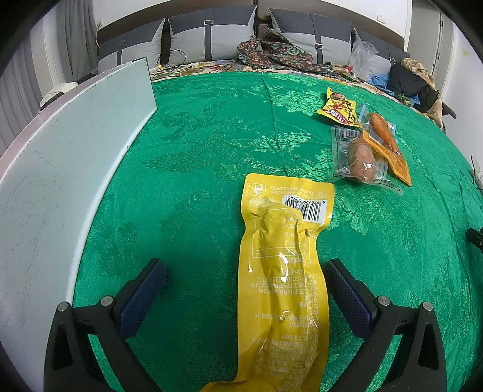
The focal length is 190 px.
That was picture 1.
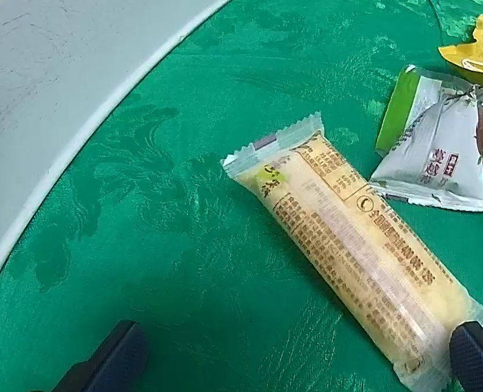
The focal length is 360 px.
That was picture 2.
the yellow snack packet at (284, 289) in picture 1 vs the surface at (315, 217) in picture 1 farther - The surface at (315, 217) in picture 1.
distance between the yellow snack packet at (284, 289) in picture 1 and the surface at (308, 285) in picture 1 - 0.013 m.
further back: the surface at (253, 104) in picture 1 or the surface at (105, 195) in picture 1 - The surface at (253, 104) in picture 1.
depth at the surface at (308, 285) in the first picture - 0.087 m.
